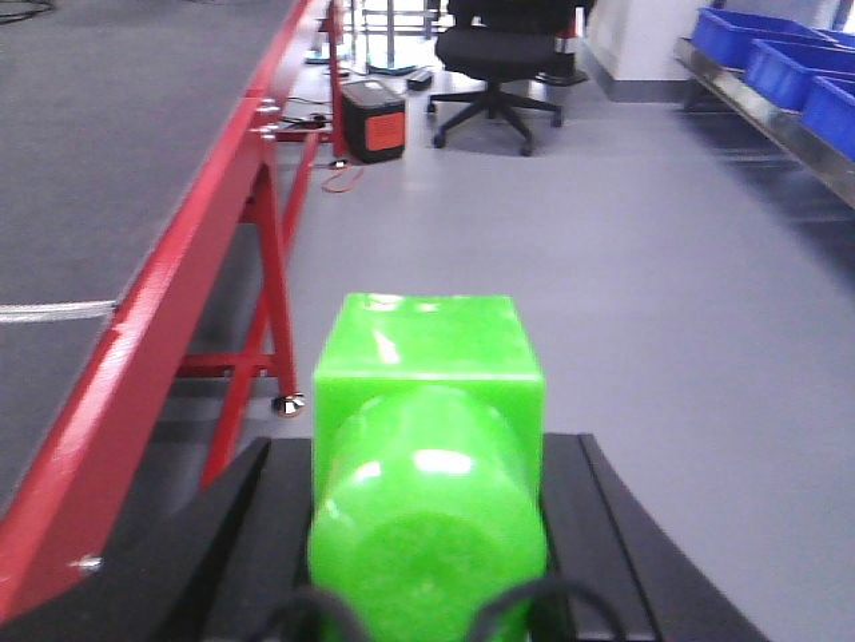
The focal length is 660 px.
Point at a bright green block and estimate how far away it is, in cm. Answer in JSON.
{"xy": [425, 527], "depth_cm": 8.1}
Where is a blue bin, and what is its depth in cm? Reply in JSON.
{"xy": [723, 34], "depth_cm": 265.9}
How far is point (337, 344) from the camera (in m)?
0.106
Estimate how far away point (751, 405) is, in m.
1.655
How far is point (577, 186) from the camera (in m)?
2.606
